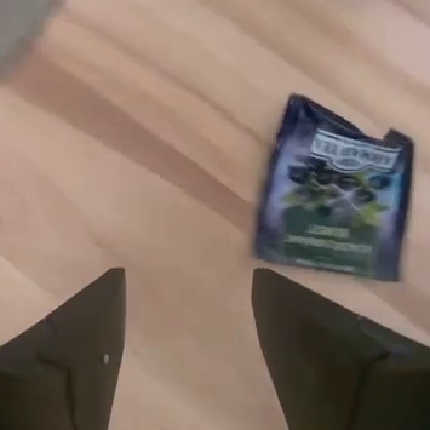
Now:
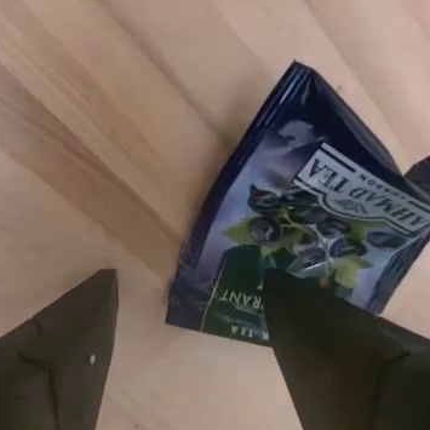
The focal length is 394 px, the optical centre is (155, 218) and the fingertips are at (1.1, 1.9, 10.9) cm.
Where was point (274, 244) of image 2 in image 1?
[313, 202]
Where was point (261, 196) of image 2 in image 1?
[294, 170]
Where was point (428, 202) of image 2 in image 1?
[385, 146]
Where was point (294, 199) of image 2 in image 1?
[315, 167]
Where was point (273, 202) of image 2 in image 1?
[302, 173]
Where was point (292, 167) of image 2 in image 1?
[306, 147]
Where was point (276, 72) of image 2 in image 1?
[284, 101]
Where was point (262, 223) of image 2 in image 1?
[301, 189]
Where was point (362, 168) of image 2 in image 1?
[342, 136]
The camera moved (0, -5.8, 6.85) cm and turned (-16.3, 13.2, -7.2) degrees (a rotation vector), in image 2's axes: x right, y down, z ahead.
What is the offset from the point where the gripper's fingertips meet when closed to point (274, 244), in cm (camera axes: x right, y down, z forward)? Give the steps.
Match in image 1: (313, 202)
Lens distortion: small
With the camera's turn undone = (313, 202) rotated by (16.3, -13.2, 7.2) degrees = (227, 104)
Disparity in y = 104 − 244 = -140 px
Pixels from centre = 104 − 218 = -114 px
Depth = (focal length × move down − pixels from centre × move ahead) ÷ disparity = (394 × (-5.8) − (-114) × 6.85) ÷ (-140) = (-2285.2 − (-780.9)) ÷ (-140) = -1504.3 ÷ (-140) = 10.7 cm
Right of the camera = (x − centre x) × depth ÷ focal length = (274 − 155) × 10.7 ÷ 394 = 3.2 cm
Down from the camera = (y − centre y) × depth ÷ focal length = (244 − 218) × 10.7 ÷ 394 = 0.7 cm
Offset = (right, down, depth) − fingertips = (3.2, 0.7, 10.7) − (1.1, 1.9, 10.9) = (2.1, -1.2, -0.2) cm
Would the fingertips close on that exact spot? maybe
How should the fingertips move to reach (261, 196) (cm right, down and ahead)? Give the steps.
Match in image 1: (294, 170)
Lens distortion: small
With the camera's turn undone = (294, 170) rotated by (16.3, -13.2, 7.2) degrees = (216, 68)
Disparity in y = 68 − 196 = -128 px
Pixels from centre = 68 − 218 = -150 px
Depth = (focal length × move down − pixels from centre × move ahead) ÷ disparity = (394 × (-5.8) − (-150) × 6.85) ÷ (-128) = (-2285.2 − (-1027.5)) ÷ (-128) = -1257.7 ÷ (-128) = 9.8 cm
Right of the camera = (x − centre x) × depth ÷ focal length = (261 − 155) × 9.8 ÷ 394 = 2.6 cm
Down from the camera = (y − centre y) × depth ÷ focal length = (196 − 218) × 9.8 ÷ 394 = -0.5 cm
Offset = (right, down, depth) − fingertips = (2.6, -0.5, 9.8) − (1.1, 1.9, 10.9) = (1.5, -2.4, -1.1) cm
Would the fingertips close on that exact spot? no
